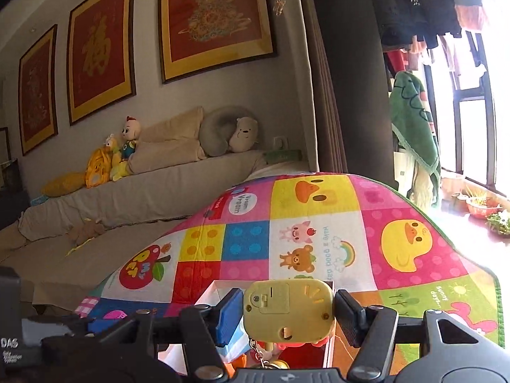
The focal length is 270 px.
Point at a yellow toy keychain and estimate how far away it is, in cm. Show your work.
Pixel: (288, 312)
Opposite edges: (288, 279), (289, 343)
Apparent size = √((289 − 288)² + (343 − 279)²) = 64 px
Actual size ≈ 3.1 cm
Depth = focal length × actual size ÷ apparent size = 270 × 3.1 ÷ 64 = 13.1 cm
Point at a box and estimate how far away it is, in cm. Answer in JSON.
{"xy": [212, 292], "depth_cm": 41.0}
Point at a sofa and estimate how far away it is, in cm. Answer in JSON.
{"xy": [141, 199], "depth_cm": 130.6}
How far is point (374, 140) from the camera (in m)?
1.032
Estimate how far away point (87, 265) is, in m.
0.907
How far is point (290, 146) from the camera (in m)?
1.375
